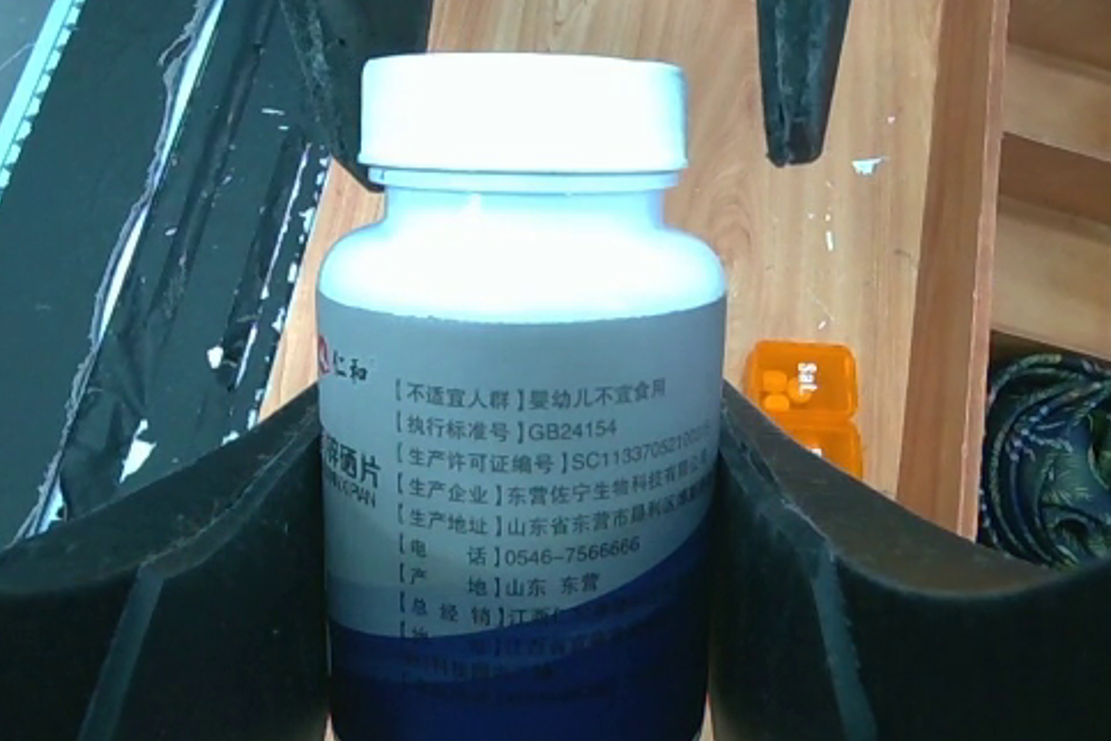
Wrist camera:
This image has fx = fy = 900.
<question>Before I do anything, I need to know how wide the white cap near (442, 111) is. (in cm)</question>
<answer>1.2 cm</answer>
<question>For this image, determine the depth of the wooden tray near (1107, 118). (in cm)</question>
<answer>41.4 cm</answer>
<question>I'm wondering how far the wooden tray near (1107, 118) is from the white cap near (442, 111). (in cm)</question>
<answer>42.3 cm</answer>
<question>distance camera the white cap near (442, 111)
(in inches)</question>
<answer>3.6 in</answer>
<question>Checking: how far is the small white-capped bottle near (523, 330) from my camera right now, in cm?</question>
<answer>8.7 cm</answer>
